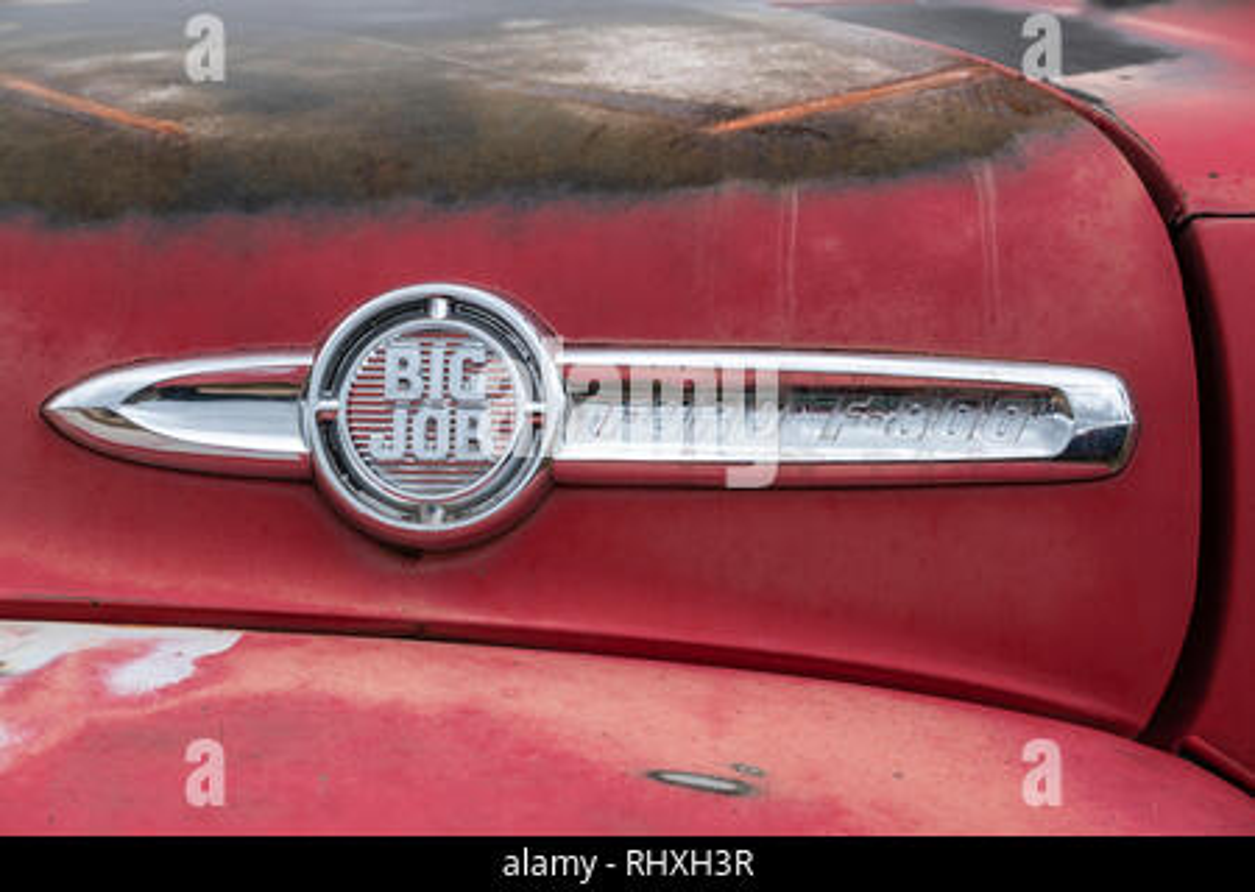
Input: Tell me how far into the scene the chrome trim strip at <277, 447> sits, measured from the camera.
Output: Approximately 106.8 centimeters.
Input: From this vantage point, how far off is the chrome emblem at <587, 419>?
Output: Approximately 105.8 centimeters.
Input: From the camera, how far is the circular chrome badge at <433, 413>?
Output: Approximately 105.1 centimeters.
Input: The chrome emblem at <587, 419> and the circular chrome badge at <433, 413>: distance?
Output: Approximately 6.8 centimeters.
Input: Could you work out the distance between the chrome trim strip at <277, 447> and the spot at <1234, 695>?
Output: Approximately 44.0 centimeters.
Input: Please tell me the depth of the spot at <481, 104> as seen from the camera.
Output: Approximately 112.0 centimeters.
